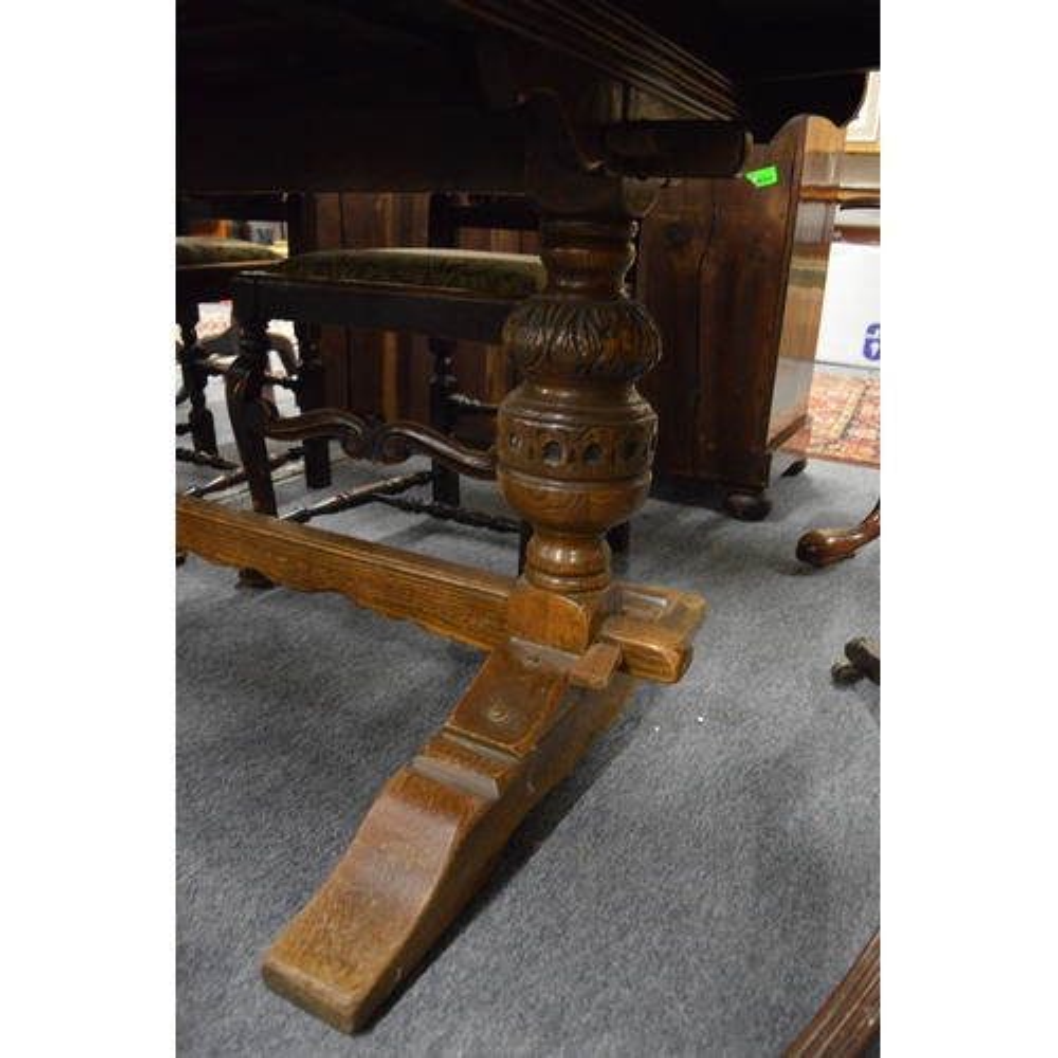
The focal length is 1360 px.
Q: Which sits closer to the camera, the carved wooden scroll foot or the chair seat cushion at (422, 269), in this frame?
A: the carved wooden scroll foot
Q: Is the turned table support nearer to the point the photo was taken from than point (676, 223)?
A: yes
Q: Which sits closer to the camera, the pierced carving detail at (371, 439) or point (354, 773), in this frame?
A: point (354, 773)
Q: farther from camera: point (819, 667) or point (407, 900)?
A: point (819, 667)
